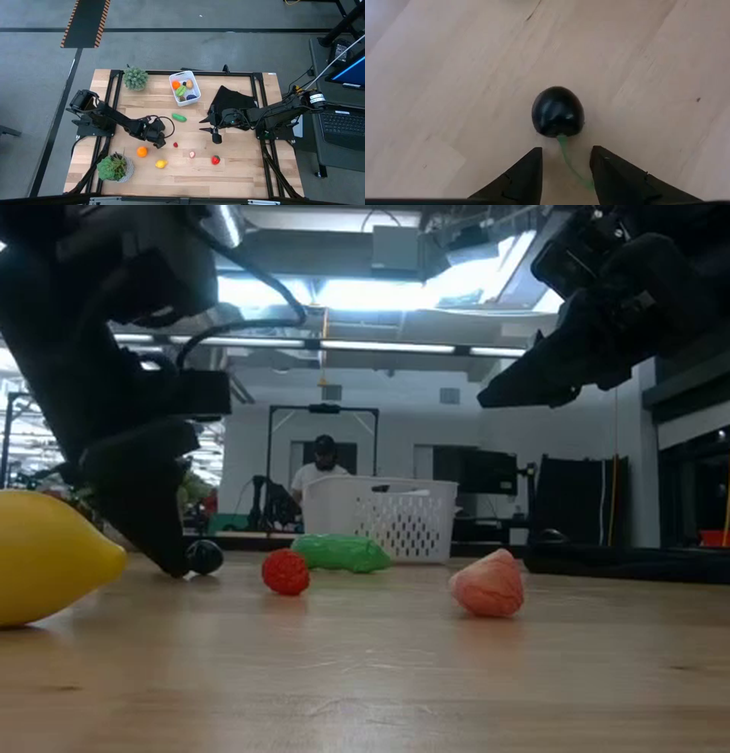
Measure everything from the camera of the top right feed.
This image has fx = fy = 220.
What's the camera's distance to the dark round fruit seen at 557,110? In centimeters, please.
Its depth is about 9.4 cm.
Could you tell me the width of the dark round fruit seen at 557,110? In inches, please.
Around 0.9 in across.
